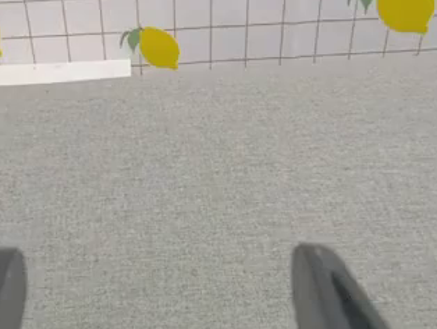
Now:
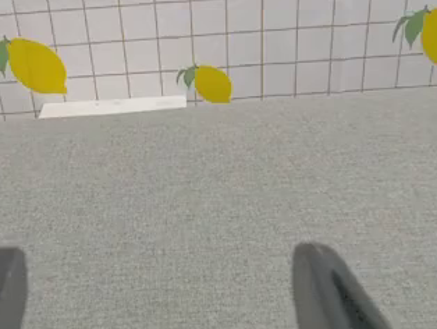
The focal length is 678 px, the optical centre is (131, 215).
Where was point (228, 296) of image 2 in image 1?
[173, 315]
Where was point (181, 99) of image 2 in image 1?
[125, 64]
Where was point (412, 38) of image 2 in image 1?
[367, 1]
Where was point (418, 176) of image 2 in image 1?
[390, 163]
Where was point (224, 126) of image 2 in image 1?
[170, 100]
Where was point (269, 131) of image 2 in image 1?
[220, 108]
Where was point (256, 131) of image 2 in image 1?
[206, 107]
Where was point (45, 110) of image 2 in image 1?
out of view
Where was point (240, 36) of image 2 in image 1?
out of view
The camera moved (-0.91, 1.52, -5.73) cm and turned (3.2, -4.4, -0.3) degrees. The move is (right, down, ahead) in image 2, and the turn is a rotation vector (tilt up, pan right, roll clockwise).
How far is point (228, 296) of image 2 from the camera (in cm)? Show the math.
Same point in image 1: (173, 315)
Lens distortion: small
Without the rotation = (173, 315) rotated by (-3.2, 4.4, 0.3) degrees = (226, 355)
Disparity in y = 355 − 296 = 59 px
Pixels from centre = 355 − 215 = 140 px
Depth = (focal length × move down − pixels from centre × move ahead) ÷ disparity = (678 × 1.52 − 140 × (-5.73)) ÷ 59 = (1030.56 − (-802.2)) ÷ 59 = 1832.76 ÷ 59 = 31.1 cm
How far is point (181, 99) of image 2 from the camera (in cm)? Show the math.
Same point in image 1: (125, 64)
Lens distortion: small
Without the rotation = (125, 64) rotated by (-3.2, 4.4, 0.3) degrees = (178, 103)
Disparity in y = 103 − 99 = 4 px, too small to triangulate
Depth by eye ≈ 101.1 cm
